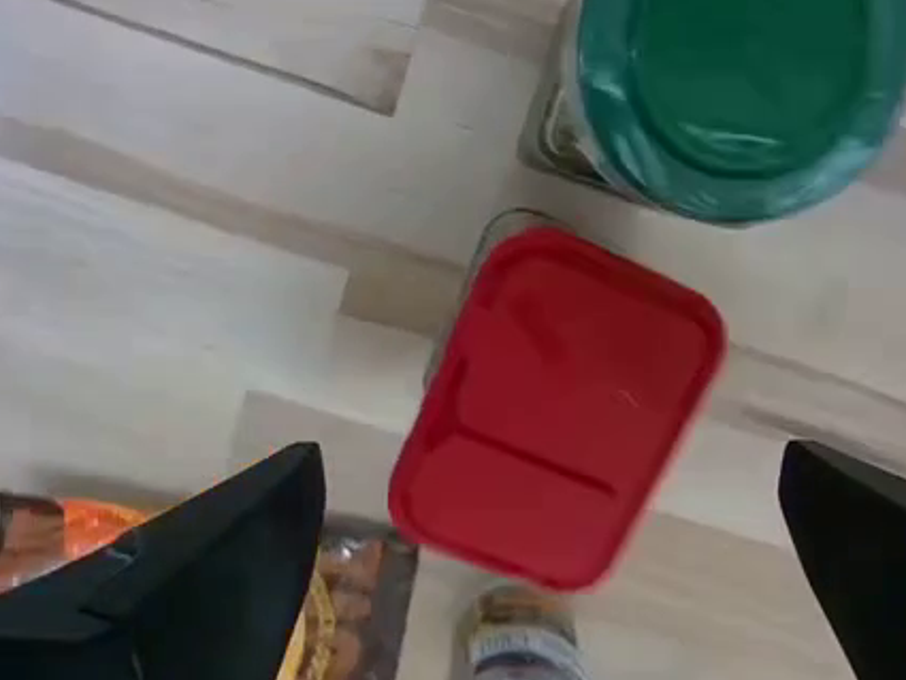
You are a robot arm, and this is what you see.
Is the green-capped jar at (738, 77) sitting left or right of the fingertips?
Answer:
Right, as far as I can tell.
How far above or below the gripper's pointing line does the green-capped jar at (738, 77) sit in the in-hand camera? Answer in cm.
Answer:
The green-capped jar at (738, 77) is 5.9 cm up.
